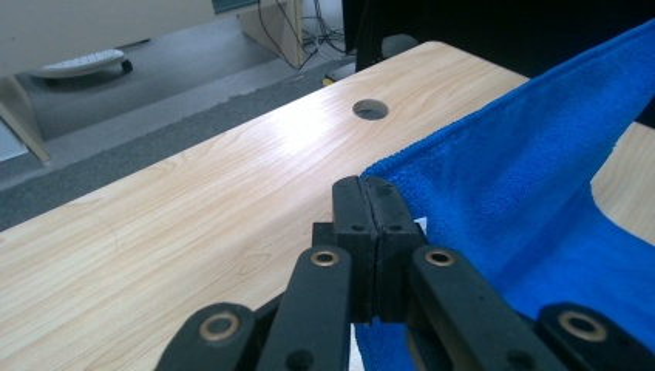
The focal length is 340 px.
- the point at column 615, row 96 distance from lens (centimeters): 21.4
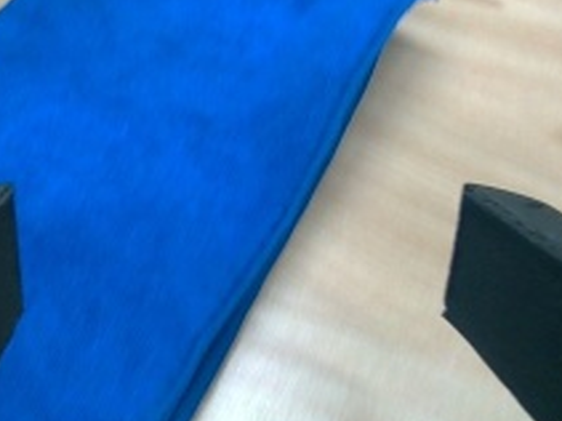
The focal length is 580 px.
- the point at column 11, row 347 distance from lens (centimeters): 15.0
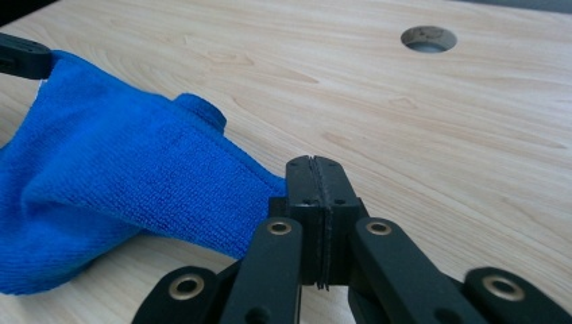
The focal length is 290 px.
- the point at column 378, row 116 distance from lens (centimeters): 22.1
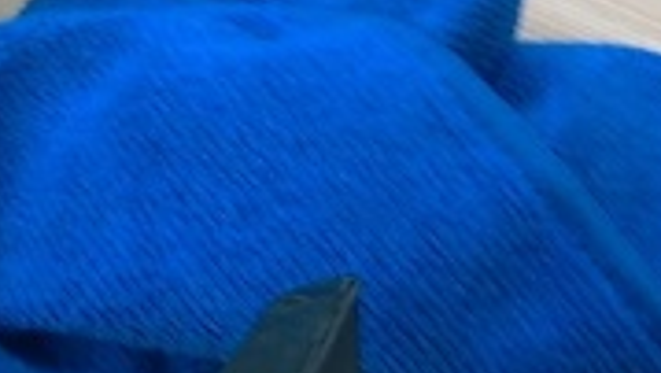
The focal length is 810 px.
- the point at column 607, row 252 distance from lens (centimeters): 12.6
